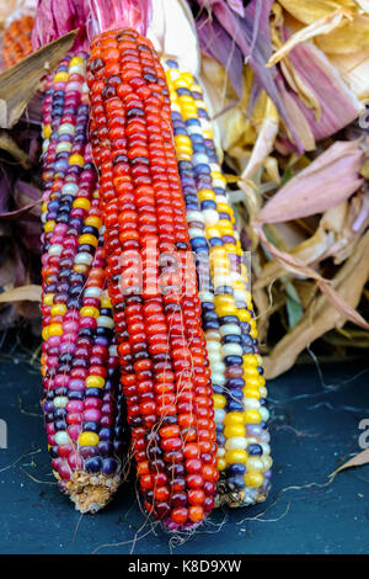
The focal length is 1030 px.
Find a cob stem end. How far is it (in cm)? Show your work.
Pixel: (90, 490)
Edges: (65, 493), (118, 485)
Size in the image = √((118 - 65)² + (493 - 485)²) = 54 px
Actual size ≈ 2.0 cm
Distance from the camera = focal length × actual size / size in the image = 1030 × 2.0 / 54 = 38.1 cm
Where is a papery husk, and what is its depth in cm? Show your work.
Pixel: (317, 185)
Edges: (261, 222), (363, 153)
Size in the image = √((363 - 261)² + (222 - 153)²) = 123 px
Actual size ≈ 5.9 cm
Distance from the camera = focal length × actual size / size in the image = 1030 × 5.9 / 123 = 49.4 cm
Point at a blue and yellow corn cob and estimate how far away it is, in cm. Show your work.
Pixel: (224, 301)
Edges: (172, 60), (253, 500)
Size in the image = √((253 - 172)² + (500 - 60)²) = 447 px
Actual size ≈ 17.7 cm
Distance from the camera = focal length × actual size / size in the image = 1030 × 17.7 / 447 = 40.8 cm
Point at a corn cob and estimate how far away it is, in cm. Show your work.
Pixel: (143, 309)
Edges: (117, 32), (183, 527)
Size in the image = √((183 - 117)² + (527 - 32)²) = 499 px
Actual size ≈ 18.3 cm
Distance from the camera = focal length × actual size / size in the image = 1030 × 18.3 / 499 = 37.8 cm
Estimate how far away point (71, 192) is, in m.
0.423
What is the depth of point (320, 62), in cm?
49.1
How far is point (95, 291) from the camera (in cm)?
40.5
